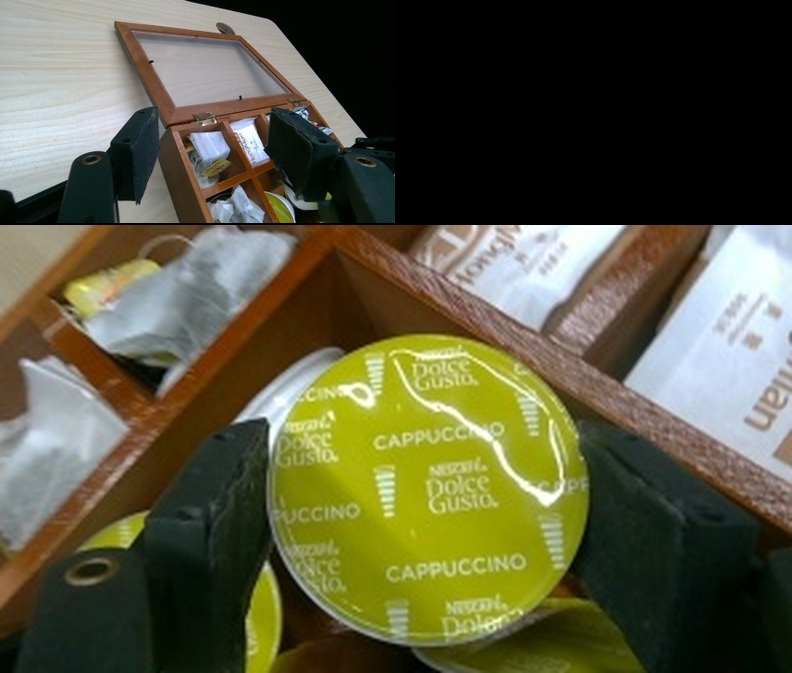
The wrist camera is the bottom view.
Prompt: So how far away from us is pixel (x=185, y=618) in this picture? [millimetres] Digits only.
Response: 68

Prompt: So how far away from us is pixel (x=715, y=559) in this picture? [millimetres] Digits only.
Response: 66

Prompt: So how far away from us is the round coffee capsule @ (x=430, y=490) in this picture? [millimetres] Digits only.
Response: 81

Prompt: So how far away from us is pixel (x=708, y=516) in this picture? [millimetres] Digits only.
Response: 66

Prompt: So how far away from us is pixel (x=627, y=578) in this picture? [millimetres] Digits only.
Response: 77

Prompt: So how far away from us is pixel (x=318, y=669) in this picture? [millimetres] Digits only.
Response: 120

